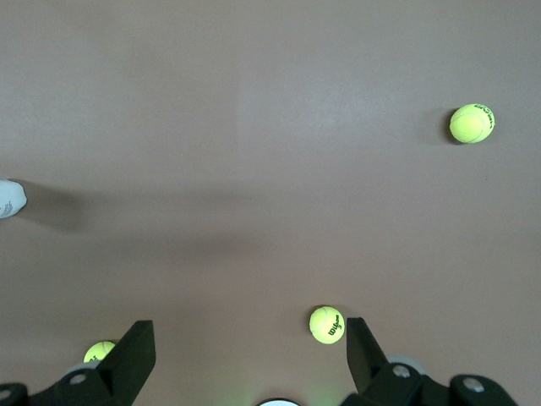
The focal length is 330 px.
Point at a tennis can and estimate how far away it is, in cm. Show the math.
Pixel: (10, 198)
Endpoints: (13, 181), (13, 215)
Span in the image = 215 − 181 = 34 px
Real span ≈ 6.4 cm
Depth = focal length × real span ÷ span in the image = 330 × 6.4 ÷ 34 = 62.1 cm
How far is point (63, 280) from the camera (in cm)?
67.0
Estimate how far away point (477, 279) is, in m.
0.658
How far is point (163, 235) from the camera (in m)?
0.649
